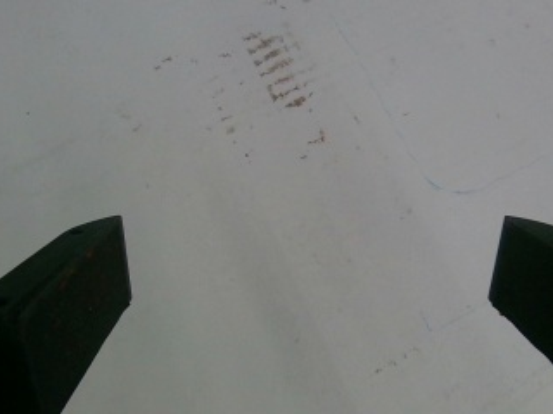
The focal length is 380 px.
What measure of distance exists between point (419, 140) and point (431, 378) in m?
0.169

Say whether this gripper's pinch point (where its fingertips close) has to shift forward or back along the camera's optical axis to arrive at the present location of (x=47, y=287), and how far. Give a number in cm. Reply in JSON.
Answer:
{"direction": "back", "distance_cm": 5.0}

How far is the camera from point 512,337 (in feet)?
0.846

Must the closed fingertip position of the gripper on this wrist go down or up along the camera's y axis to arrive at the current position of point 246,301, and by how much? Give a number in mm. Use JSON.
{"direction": "down", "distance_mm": 56}

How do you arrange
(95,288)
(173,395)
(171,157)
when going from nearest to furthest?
(95,288), (173,395), (171,157)

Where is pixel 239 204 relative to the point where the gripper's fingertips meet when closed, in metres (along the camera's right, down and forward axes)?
(-0.034, -0.008, 0.152)

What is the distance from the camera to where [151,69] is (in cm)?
28.3

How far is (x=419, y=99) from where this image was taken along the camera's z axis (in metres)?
0.294

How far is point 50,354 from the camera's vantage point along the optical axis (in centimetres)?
6.2

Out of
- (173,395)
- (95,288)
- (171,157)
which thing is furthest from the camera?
(171,157)

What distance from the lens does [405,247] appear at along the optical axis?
26.7 cm

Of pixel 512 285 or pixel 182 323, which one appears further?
pixel 182 323

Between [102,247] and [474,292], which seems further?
[474,292]

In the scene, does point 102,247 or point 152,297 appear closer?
point 102,247

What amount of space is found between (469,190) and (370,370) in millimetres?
148

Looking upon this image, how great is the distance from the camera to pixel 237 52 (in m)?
0.291

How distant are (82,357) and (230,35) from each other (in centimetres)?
27.6

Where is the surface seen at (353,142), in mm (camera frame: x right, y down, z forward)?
(57, -48, 281)

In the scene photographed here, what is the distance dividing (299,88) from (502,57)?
171 mm

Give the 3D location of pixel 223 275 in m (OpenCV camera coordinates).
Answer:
(-0.036, 0.046, 0.253)

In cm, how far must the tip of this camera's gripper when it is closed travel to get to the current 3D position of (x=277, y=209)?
15.4

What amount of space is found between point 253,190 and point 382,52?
15.5 centimetres

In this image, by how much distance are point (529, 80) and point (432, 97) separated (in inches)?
3.37

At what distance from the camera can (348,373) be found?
0.245 meters

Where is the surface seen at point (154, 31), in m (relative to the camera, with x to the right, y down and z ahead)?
(-0.095, -0.137, 0.290)

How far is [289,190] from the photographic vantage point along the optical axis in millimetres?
270

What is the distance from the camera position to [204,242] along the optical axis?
0.844 ft
